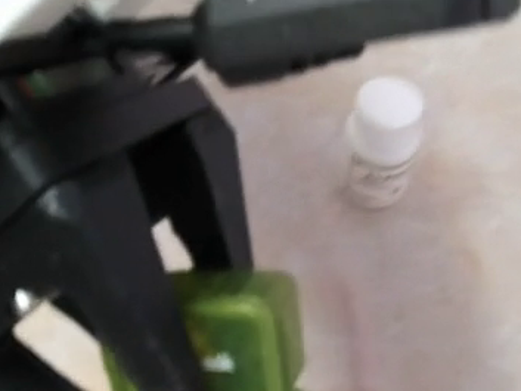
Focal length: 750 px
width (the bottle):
0.032 m
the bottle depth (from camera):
0.311 m
